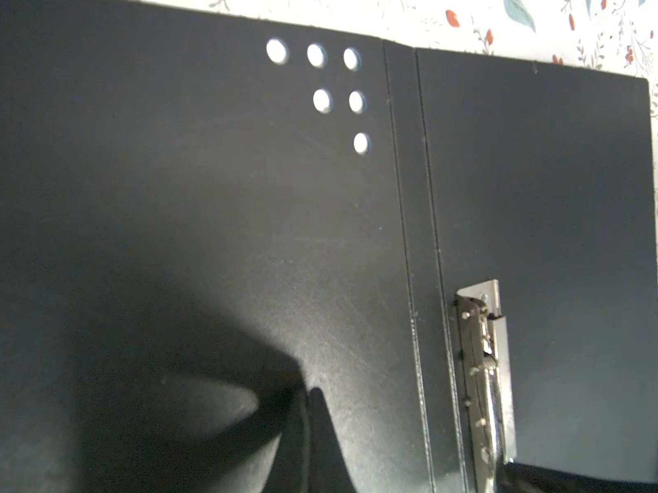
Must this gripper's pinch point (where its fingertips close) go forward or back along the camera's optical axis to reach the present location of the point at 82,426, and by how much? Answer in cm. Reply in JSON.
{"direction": "back", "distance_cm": 2.9}

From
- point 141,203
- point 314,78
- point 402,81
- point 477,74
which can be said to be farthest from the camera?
point 477,74

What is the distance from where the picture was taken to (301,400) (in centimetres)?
8.6

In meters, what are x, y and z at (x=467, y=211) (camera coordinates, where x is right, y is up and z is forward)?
(0.064, 0.015, 0.136)

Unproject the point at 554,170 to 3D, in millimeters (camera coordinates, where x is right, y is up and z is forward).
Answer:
(128, 41, 171)

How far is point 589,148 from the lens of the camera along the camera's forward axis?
19.2 cm

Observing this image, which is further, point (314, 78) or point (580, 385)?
point (580, 385)

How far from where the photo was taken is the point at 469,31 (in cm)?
14.6

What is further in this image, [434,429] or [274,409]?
[434,429]

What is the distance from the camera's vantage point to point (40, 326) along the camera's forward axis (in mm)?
62

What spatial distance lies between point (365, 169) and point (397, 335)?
64mm

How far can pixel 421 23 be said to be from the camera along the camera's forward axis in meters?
0.130

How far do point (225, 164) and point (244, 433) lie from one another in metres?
0.079

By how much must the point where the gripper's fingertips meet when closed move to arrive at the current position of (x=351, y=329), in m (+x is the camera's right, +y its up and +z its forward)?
(0.017, 0.022, 0.012)

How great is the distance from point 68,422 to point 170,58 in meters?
0.097

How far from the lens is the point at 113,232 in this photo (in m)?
0.070

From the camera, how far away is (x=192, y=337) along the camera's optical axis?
0.255ft

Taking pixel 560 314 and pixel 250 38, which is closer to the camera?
pixel 250 38

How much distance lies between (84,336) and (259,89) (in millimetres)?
85

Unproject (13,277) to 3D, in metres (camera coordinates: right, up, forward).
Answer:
(-0.076, -0.007, 0.060)

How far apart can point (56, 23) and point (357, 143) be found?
94 mm

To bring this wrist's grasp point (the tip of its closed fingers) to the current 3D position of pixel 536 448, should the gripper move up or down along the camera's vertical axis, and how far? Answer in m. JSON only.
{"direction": "down", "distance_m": 0.050}

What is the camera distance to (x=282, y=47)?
9.6 cm

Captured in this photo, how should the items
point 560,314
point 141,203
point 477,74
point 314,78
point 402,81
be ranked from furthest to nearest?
1. point 560,314
2. point 477,74
3. point 402,81
4. point 314,78
5. point 141,203

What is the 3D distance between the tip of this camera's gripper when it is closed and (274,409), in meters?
0.010

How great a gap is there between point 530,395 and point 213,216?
0.179 meters

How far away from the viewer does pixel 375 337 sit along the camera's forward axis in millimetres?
111
